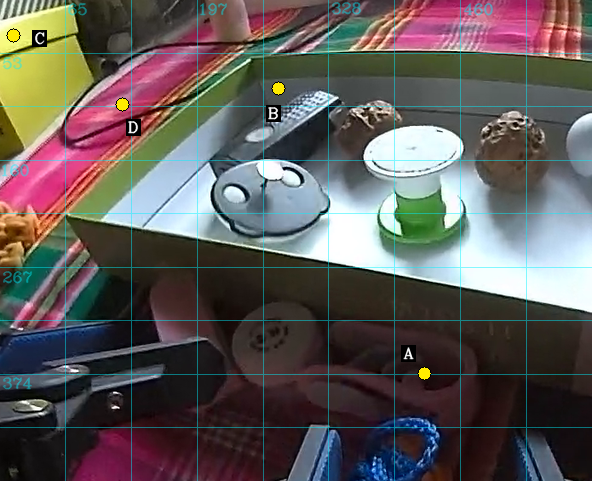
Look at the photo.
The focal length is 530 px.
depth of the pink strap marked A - 13.2 cm.
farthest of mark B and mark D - Mark D.
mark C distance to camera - 42.6 cm.
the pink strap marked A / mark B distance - 21.4 cm.
